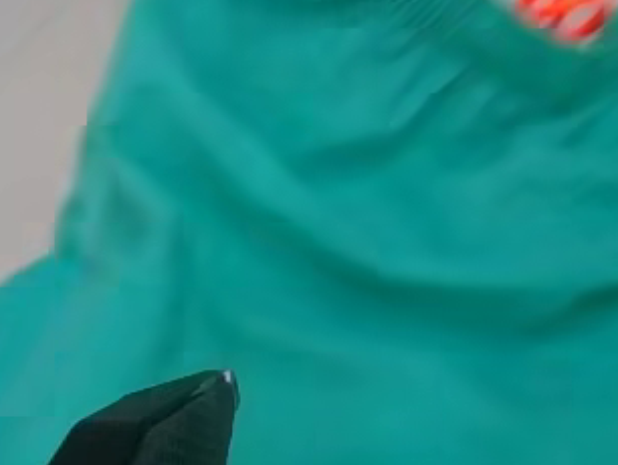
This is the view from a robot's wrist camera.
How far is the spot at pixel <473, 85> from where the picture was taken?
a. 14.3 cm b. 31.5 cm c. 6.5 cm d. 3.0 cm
b
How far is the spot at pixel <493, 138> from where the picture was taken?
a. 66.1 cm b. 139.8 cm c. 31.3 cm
c
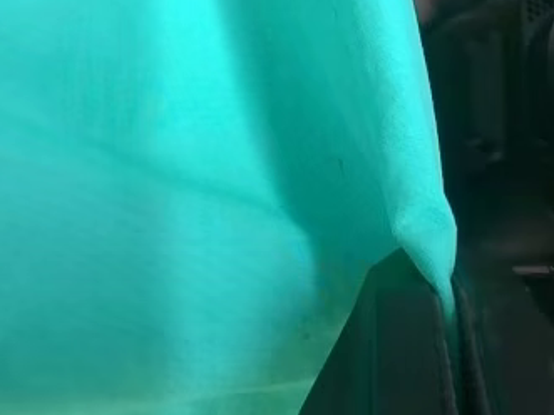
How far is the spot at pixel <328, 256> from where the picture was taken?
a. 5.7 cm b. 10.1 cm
b
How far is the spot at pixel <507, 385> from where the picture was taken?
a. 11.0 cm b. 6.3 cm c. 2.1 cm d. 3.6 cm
b
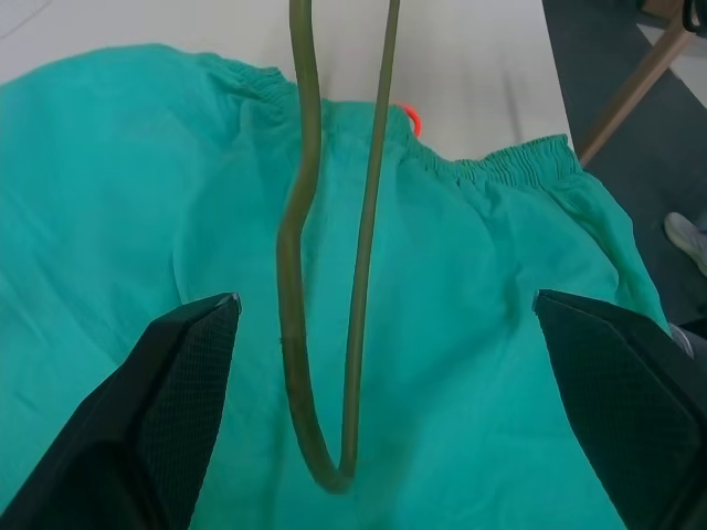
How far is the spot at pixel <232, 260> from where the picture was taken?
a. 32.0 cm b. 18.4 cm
b
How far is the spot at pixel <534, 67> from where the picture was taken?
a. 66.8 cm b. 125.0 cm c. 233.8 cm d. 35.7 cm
d
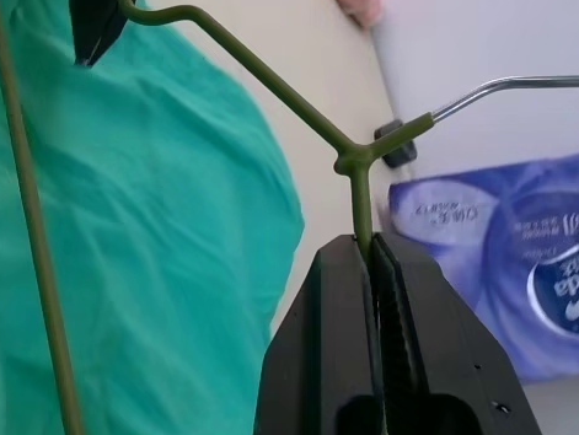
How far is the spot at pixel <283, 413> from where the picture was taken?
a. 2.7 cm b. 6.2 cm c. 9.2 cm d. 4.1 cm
b
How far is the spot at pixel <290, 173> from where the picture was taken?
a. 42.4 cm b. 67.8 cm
a
